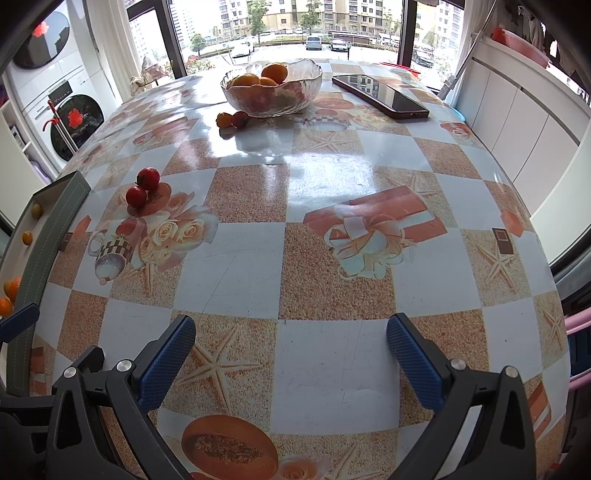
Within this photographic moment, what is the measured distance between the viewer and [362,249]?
0.136 meters

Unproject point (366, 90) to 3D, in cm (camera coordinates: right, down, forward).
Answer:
(11.2, -23.6, 25.6)

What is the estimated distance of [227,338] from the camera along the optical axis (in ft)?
0.376

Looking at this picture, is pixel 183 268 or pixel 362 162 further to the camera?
pixel 362 162

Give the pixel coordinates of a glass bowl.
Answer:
[296,98]

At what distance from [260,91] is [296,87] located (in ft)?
0.123

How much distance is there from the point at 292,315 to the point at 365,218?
0.081m

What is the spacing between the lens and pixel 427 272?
0.125 m

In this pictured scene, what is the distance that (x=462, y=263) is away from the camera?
0.125 m

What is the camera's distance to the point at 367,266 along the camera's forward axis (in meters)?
0.131

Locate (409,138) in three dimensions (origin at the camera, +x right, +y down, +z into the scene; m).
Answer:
(0.129, -0.124, 0.200)

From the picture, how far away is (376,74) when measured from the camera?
1.069ft

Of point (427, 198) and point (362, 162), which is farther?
point (362, 162)

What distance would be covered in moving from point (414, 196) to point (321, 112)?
15.7cm

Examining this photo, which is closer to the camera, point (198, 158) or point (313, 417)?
point (313, 417)

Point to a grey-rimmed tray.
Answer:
(48, 236)

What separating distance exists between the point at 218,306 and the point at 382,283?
96mm

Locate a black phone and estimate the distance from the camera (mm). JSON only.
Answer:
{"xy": [381, 97], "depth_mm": 242}

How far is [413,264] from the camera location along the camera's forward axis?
128 millimetres

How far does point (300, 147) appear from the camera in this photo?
194mm
